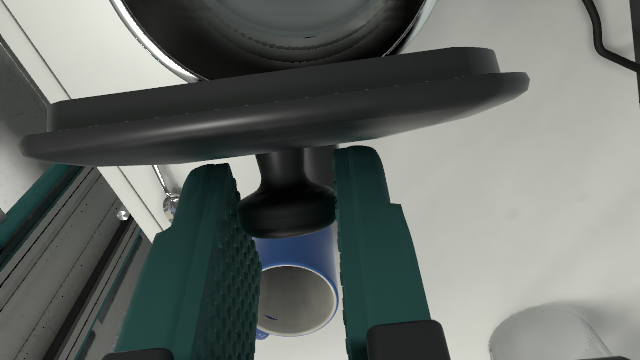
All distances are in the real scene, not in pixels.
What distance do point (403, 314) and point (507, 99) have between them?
4.8 cm

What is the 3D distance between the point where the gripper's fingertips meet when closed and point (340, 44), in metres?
0.17

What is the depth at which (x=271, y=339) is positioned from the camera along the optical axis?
1.830ft

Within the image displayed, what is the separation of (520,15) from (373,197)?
33.9 centimetres

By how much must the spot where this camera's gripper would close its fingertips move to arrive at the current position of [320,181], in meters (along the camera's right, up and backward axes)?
(0.007, 0.008, -0.084)

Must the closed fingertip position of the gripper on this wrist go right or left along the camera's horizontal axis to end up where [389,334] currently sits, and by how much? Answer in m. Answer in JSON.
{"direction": "right", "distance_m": 0.017}

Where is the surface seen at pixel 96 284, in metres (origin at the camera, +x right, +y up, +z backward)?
(-0.362, -0.169, -0.826)

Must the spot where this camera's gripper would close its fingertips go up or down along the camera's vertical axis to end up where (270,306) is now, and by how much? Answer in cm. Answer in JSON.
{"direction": "down", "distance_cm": 10.1}

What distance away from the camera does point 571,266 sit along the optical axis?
50.7 centimetres

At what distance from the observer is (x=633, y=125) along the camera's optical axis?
43.0 centimetres

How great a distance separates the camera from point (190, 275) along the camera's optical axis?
93 millimetres

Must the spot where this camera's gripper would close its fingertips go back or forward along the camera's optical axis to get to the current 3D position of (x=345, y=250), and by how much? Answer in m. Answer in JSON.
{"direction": "back", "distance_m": 0.039}

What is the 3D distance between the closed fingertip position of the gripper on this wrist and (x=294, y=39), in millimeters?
219

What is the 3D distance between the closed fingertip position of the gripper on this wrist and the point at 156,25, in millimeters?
114

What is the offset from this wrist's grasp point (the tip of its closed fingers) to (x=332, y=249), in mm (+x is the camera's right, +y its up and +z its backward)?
(17, -51, -303)

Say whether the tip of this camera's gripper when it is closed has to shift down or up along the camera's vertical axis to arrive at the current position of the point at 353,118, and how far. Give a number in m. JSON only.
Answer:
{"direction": "up", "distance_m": 0.019}

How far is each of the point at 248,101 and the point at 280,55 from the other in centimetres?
19.1

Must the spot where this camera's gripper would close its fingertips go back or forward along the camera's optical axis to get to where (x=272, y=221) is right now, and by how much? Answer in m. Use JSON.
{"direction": "back", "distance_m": 0.022}

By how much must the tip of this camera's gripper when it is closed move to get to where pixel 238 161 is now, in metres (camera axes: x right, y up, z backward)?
(-0.065, 0.025, -0.315)

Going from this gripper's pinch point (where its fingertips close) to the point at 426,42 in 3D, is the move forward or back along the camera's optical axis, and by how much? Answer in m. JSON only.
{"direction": "forward", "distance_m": 0.263}
